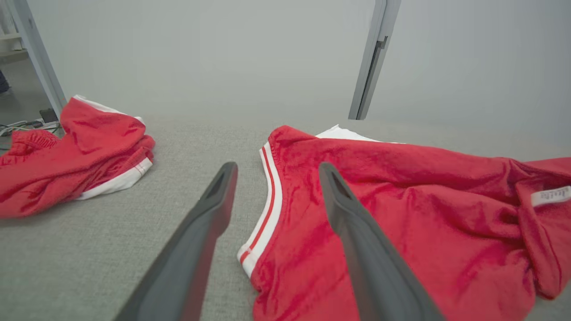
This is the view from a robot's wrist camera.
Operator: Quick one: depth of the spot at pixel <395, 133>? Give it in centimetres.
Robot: 39.1 cm.
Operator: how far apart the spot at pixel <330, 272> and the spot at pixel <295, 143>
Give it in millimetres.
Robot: 153 mm.
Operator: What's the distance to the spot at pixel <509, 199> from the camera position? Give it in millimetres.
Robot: 221 mm.
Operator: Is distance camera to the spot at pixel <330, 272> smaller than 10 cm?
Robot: No.
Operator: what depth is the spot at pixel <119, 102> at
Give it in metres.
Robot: 0.725 m.
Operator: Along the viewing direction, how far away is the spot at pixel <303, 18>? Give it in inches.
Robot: 23.3 in.
